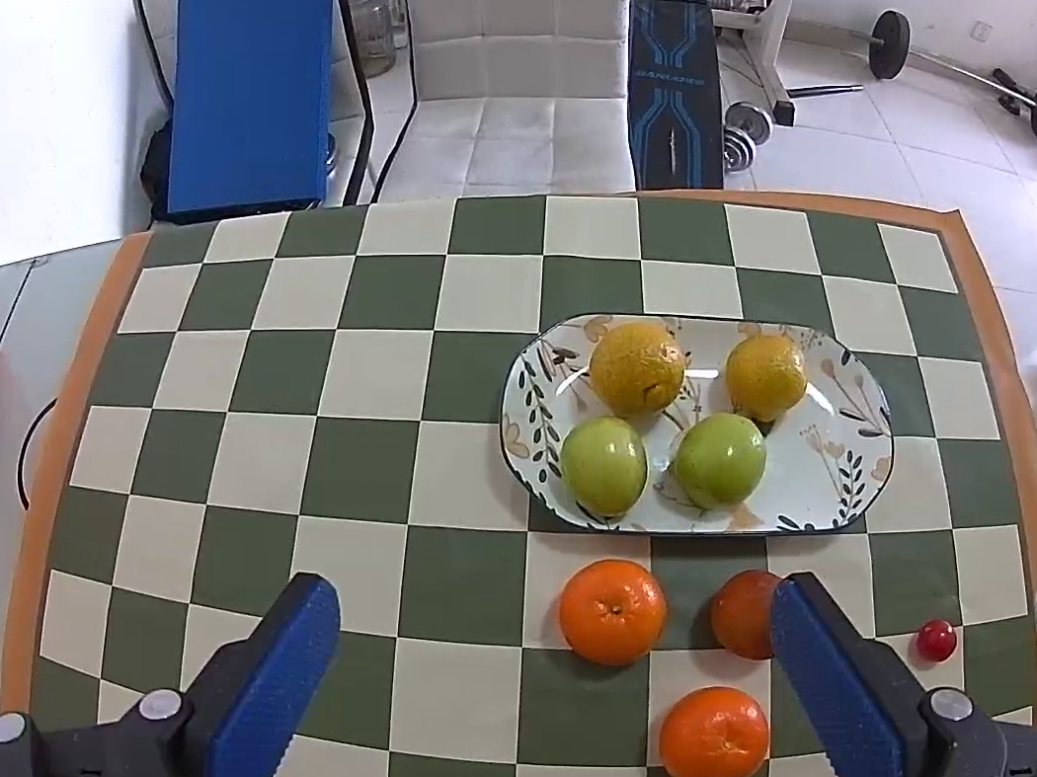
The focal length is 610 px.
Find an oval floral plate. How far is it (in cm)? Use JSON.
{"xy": [829, 454], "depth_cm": 40.3}
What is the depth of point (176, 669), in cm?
34.0
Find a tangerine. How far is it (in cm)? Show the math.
Position in the image: (614, 605)
Edges: (566, 639), (658, 584)
Size in the image = sqrt((658 - 566)^2 + (639 - 584)^2) = 107 px
Physical size: about 6.1 cm
Distance from the camera = focal length * physical size / size in the image = 610 * 6.1 / 107 = 34.8 cm
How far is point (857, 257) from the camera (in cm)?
49.2
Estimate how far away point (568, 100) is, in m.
1.031
